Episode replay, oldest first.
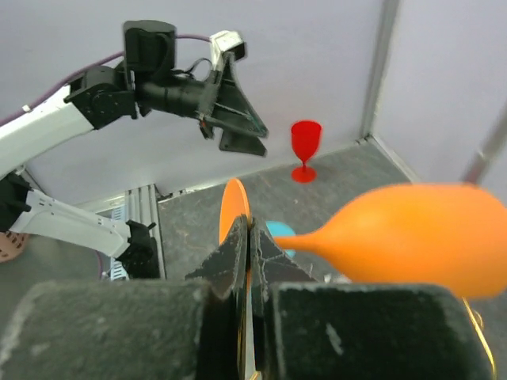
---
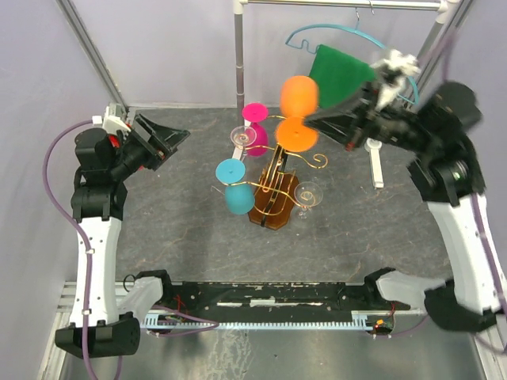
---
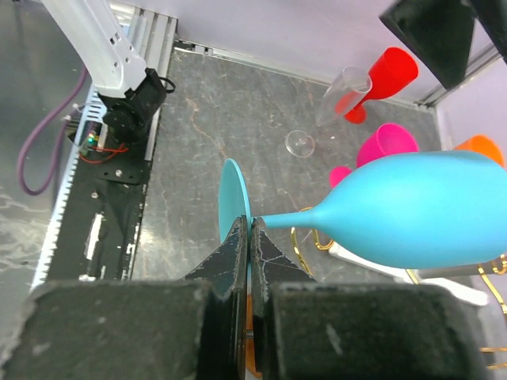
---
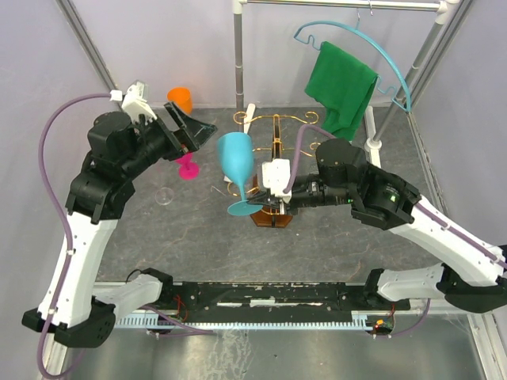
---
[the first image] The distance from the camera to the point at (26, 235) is 83cm.
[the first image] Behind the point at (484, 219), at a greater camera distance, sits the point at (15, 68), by 46cm.
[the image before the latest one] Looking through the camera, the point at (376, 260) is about 18cm away.
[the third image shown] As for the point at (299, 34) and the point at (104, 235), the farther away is the point at (299, 34).
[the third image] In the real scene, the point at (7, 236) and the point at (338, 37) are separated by 75cm, point to point.
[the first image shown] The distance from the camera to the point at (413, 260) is 17cm.
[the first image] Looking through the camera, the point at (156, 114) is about 81cm away.
